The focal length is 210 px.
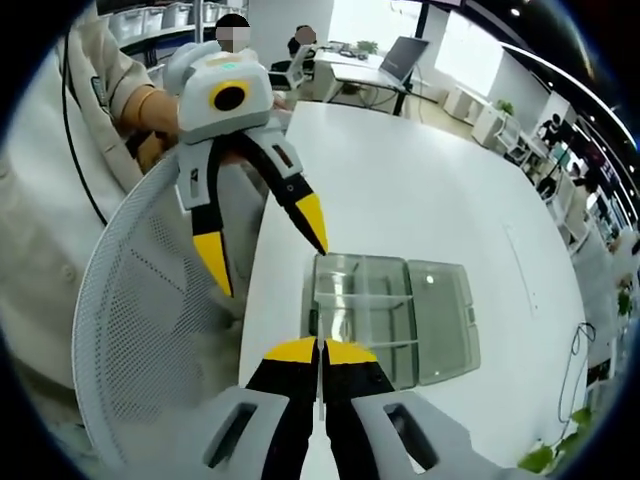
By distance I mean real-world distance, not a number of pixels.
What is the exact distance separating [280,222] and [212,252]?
0.643ft

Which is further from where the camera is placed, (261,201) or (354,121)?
(354,121)

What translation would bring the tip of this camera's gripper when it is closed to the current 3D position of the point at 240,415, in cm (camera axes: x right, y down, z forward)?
(-3.0, -0.7, -7.8)

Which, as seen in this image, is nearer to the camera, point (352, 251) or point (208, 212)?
point (208, 212)

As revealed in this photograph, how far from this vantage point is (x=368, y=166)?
43.0 cm

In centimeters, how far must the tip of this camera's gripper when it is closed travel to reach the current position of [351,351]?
4.1

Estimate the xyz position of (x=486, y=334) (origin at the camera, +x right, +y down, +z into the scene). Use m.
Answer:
(0.277, 0.150, 0.249)

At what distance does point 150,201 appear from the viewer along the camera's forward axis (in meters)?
0.165

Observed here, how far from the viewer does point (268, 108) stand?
0.460 feet

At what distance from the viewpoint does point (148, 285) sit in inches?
6.34

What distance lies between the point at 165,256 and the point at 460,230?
0.488m

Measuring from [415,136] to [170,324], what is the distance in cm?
74.7

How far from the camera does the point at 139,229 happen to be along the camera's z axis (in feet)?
0.506

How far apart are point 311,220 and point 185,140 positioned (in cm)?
12.4

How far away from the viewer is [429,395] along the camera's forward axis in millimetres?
201

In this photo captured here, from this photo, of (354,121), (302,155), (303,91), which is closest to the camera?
(302,155)

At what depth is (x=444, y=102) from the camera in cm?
325.5

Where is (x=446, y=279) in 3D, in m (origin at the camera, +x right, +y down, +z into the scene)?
(0.184, 0.051, 0.268)

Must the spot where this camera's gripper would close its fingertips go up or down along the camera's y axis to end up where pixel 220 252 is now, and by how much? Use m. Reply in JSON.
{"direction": "up", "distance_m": 0.056}

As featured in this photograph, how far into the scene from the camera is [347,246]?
31.3 centimetres

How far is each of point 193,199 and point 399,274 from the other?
9.75 inches

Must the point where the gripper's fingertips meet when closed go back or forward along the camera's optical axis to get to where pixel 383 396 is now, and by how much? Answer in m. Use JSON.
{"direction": "back", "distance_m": 0.071}

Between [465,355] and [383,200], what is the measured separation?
298 mm

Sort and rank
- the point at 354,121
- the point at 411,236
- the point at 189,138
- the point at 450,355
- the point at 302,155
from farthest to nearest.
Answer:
the point at 354,121
the point at 302,155
the point at 411,236
the point at 450,355
the point at 189,138

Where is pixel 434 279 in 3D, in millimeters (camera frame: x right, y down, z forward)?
(161, 49, 266)

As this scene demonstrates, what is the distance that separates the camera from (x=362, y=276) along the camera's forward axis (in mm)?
286

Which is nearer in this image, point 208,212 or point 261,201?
point 208,212
